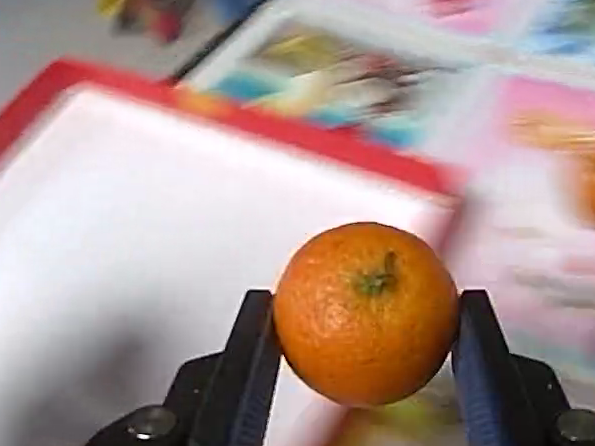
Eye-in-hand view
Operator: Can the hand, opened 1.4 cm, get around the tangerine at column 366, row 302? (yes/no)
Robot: No
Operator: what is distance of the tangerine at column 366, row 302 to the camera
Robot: Approx. 10.4 cm
